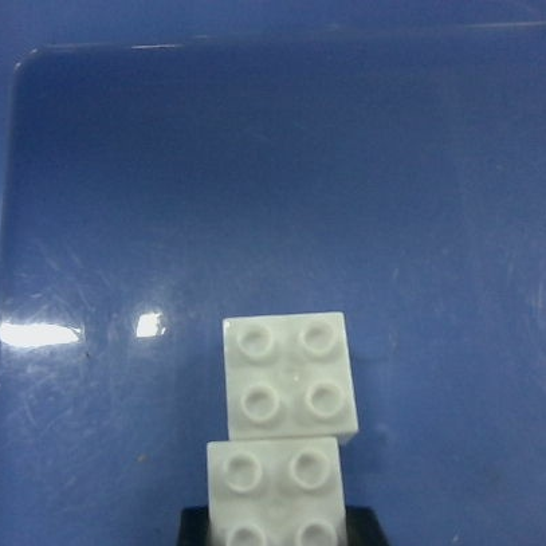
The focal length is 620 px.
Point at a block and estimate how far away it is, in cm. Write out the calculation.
Position in the image: (274, 490)
Edges: (209, 513), (343, 506)
Size in the image = √((343 − 209)² + (513 − 506)²) = 134 px
Physical size ≈ 3.2 cm
Depth = focal length × physical size ÷ size in the image = 620 × 3.2 ÷ 134 = 14.8 cm
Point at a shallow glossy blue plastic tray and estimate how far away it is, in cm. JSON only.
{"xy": [116, 175], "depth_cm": 20.5}
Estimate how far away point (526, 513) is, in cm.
16.5
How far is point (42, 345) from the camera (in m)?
0.184
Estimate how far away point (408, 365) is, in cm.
18.0
